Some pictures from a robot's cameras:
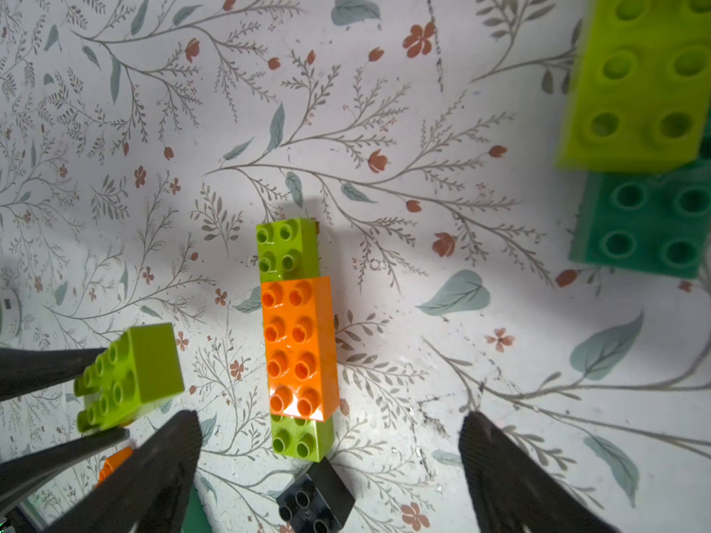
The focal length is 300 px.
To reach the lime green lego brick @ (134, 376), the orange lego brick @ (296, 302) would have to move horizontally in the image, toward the left.
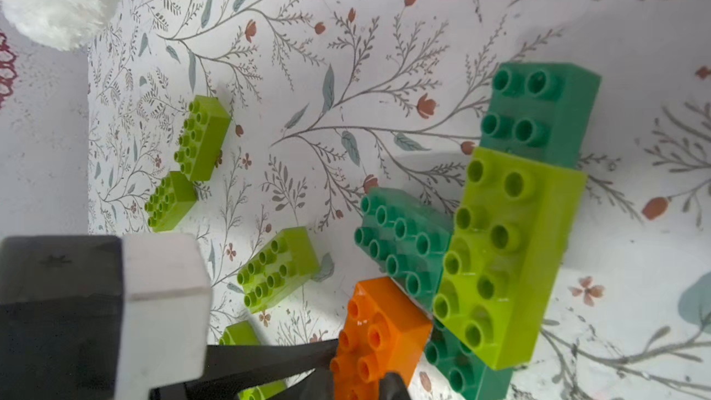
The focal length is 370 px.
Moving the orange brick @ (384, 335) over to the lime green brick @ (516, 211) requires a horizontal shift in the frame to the right.
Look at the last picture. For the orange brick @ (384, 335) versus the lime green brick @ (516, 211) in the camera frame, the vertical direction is down.
